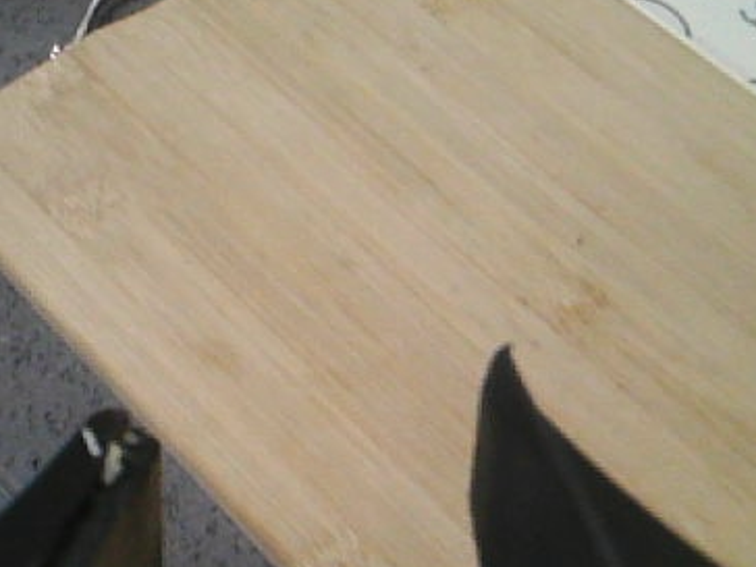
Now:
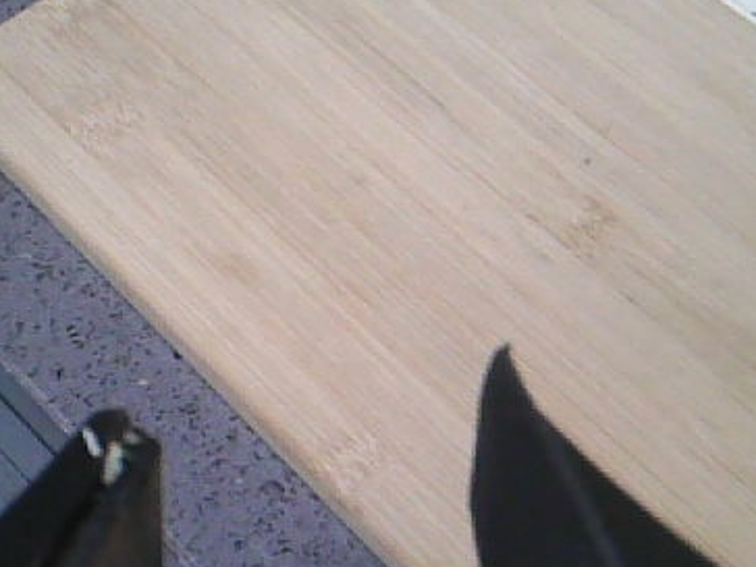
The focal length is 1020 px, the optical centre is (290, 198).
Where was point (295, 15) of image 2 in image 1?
[284, 86]
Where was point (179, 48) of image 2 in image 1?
[164, 122]
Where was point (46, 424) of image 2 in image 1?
hidden
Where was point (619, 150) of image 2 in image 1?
[613, 229]
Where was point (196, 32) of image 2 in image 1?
[182, 105]
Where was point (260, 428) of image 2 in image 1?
[240, 522]
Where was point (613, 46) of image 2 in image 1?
[608, 118]
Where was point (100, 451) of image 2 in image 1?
on the gripper
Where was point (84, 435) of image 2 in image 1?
on the gripper
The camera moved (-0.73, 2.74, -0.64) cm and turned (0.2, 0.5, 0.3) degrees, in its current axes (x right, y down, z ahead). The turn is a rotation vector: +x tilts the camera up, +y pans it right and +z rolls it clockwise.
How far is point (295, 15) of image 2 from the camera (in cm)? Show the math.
Same point in image 1: (284, 86)
Lens distortion: small
Without the rotation = (284, 86) rotated by (-0.2, -0.5, -0.3) degrees = (275, 90)
Parallax in y = 90 - 15 = 75 px
Pixels from centre = 90 - 198 = -108 px
Depth = (focal length * move down - pixels from centre * move ahead) / parallax = (1020 * 2.74 - (-108) * (-0.64)) / 75 = (2794.8 - 69.12) / 75 = 2725.68 / 75 = 36.3 cm
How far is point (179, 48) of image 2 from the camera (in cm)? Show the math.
Same point in image 1: (164, 122)
Lens distortion: small
Without the rotation = (164, 122) rotated by (-0.2, -0.5, -0.3) degrees = (155, 126)
Parallax in y = 126 - 48 = 78 px
Pixels from centre = 126 - 198 = -72 px
Depth = (focal length * move down - pixels from centre * move ahead) / parallax = (1020 * 2.74 - (-72) * (-0.64)) / 78 = (2794.8 - 46.08) / 78 = 2748.72 / 78 = 35.2 cm
